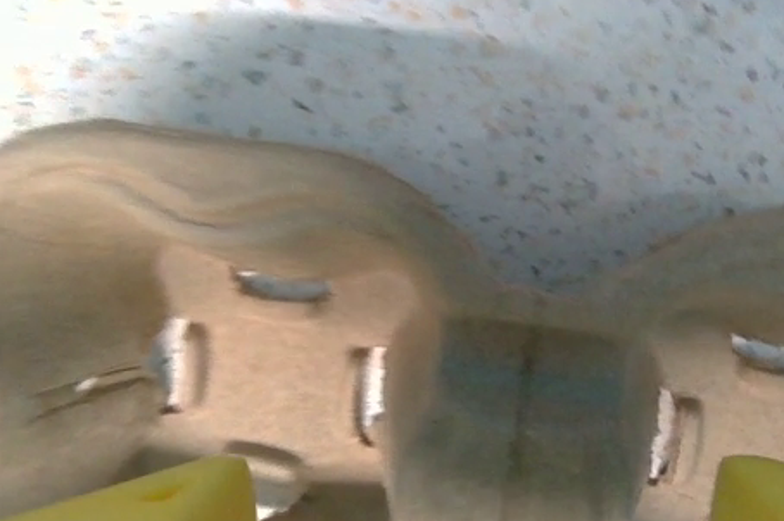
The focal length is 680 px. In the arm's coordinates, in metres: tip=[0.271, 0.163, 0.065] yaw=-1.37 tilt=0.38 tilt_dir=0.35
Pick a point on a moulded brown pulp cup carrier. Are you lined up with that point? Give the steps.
Moulded brown pulp cup carrier: pixel (494, 516)
Spot straight below the gripper: (486, 453)
Error right in the picture ≈ 0.001 m
Error up in the picture ≈ -0.009 m
Picture right, in the arm's axes = (cos(yaw), sin(yaw)) = (cos(-1.37), sin(-1.37)) = (0.199, -0.980)
Picture up, in the arm's axes = (-sin(yaw), cos(yaw)) = (0.980, 0.199)
Move = error right * picture right + error up * picture up = 0.001 * (0.199, -0.980) + (-0.009) * (0.980, 0.199) = (-0.009, -0.003) m
New position = tip + move = (0.271, 0.163) + (-0.009, -0.003) = (0.262, 0.160) m
Distance to move = sqrt((-0.009)^2 + (-0.003)^2) = 0.009 m
Lined up (within 0.02 m)? 0.009 < 0.02, so yes
